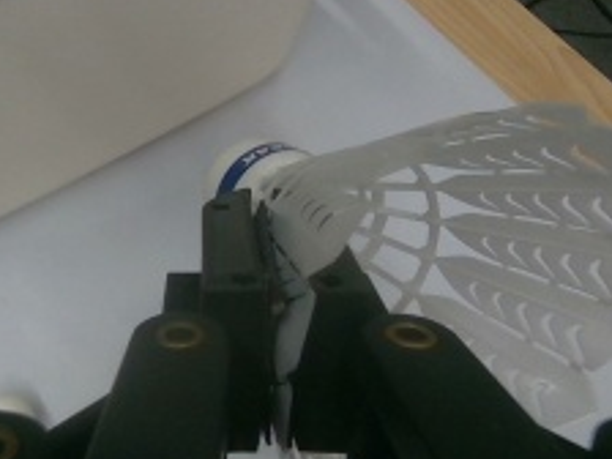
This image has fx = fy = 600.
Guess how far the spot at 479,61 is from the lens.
42.8 centimetres
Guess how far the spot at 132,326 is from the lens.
27.1 centimetres
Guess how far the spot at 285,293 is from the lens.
8.9 centimetres
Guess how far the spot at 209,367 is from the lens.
6.7 centimetres
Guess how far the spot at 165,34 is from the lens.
22.9 centimetres
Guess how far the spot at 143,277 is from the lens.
28.2 centimetres
